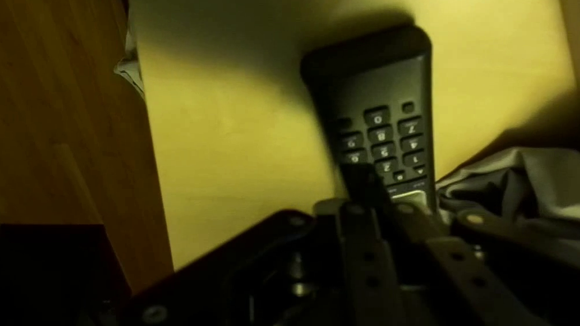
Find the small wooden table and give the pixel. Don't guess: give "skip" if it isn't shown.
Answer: (226,169)
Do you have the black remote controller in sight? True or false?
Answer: True
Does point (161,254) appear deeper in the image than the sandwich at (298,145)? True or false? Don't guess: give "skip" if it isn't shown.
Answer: skip
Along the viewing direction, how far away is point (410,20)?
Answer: About 174mm
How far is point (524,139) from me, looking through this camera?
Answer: About 228mm
